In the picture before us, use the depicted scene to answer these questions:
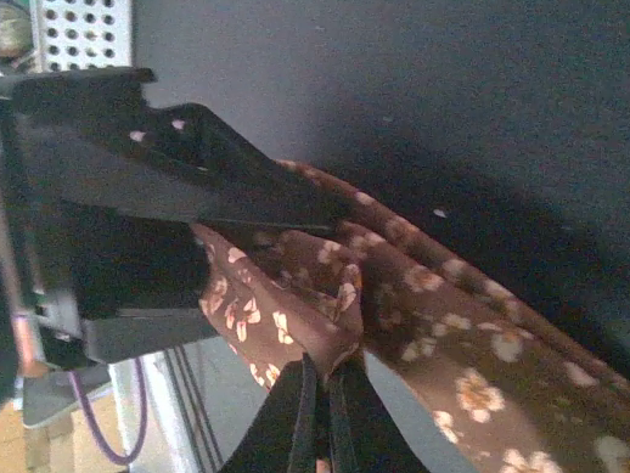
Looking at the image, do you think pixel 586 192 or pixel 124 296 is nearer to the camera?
pixel 586 192

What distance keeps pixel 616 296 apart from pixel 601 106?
3.2 centimetres

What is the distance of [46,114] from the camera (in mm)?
140

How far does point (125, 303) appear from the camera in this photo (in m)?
0.147

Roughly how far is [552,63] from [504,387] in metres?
0.061

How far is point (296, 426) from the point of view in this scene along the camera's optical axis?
0.066 m

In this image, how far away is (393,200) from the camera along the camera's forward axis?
13.0cm

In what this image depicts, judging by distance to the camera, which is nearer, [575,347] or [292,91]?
[575,347]

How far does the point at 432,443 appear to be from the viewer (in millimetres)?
127

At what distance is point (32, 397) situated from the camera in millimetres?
1597

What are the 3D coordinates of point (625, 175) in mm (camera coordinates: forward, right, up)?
(77, 51, 10)

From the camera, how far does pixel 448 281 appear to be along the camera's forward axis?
0.110m

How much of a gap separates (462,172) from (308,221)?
0.150ft

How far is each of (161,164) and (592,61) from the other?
104 mm

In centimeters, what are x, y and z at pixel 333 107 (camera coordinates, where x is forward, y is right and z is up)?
(15.2, 0.6, 4.1)

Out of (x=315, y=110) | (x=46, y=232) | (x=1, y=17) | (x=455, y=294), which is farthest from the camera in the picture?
(x=1, y=17)

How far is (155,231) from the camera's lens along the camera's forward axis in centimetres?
17.1
